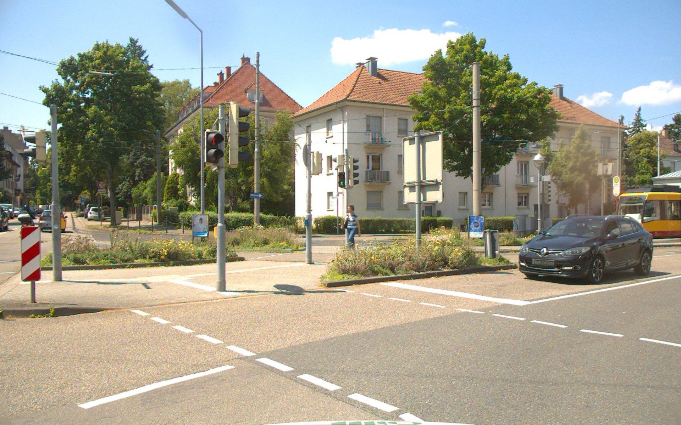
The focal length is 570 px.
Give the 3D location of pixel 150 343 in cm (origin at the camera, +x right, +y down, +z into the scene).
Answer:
(-220, 143, 643)

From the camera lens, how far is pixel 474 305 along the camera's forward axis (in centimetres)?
934

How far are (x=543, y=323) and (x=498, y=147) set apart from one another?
3125 centimetres

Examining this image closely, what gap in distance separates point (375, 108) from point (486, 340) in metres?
40.7

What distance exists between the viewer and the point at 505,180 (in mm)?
53321

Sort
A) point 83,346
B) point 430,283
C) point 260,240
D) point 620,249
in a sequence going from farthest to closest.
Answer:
point 260,240 → point 620,249 → point 430,283 → point 83,346

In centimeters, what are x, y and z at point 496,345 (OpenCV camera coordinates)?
(170, 147, 647)

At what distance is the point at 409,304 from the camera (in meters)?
9.19

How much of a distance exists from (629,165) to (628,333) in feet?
261

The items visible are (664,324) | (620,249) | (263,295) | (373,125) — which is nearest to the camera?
(664,324)

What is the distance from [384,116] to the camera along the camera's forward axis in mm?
46769

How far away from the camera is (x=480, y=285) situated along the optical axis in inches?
462

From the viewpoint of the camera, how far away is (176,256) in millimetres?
15234

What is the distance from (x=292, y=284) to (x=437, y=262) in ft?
15.0

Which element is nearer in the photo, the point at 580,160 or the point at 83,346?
the point at 83,346

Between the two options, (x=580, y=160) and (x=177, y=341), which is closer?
(x=177, y=341)

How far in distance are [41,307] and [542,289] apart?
8889mm

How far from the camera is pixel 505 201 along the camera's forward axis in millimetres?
53307

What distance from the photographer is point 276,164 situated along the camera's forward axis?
39709 mm

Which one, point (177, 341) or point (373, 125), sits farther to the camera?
point (373, 125)

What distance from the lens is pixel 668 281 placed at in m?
12.9

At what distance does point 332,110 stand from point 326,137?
2.31m

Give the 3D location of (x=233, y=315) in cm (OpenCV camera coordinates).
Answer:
(-160, 145, 816)
